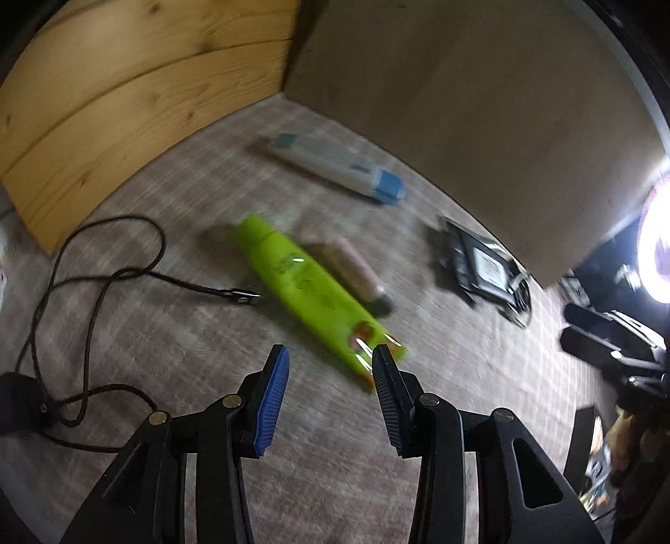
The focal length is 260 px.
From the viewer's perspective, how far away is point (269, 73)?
25.1 cm

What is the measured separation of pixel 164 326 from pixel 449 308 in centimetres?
24.1

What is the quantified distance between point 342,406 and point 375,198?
7.50 inches

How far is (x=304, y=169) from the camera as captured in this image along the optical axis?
24.0 cm

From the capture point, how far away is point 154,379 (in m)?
0.122

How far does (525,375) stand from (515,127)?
31.8cm

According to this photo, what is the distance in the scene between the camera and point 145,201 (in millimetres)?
165

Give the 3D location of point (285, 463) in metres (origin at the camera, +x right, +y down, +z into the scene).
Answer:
(-0.028, 0.112, 0.130)

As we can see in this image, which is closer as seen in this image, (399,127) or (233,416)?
(233,416)

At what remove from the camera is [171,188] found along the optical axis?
0.178m

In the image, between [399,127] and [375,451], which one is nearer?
[375,451]

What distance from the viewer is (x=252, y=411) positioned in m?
0.073

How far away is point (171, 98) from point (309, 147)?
149 millimetres

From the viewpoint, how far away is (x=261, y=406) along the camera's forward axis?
0.075 metres

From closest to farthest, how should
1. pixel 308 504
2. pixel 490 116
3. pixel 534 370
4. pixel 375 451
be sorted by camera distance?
pixel 308 504
pixel 375 451
pixel 490 116
pixel 534 370

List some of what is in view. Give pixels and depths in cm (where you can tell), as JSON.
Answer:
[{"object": "black cable", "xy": [92, 278]}, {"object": "small pink tube", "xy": [356, 267], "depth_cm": 18.9}, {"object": "brown panel", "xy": [481, 96], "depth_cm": 21.4}, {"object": "lime green tube", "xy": [309, 288], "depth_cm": 17.2}, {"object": "blue cap", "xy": [389, 188], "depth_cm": 23.5}, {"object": "bright ring light", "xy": [658, 255]}]

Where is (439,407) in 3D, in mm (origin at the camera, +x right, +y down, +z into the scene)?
(35, 40, 70)

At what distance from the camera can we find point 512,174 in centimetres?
26.4
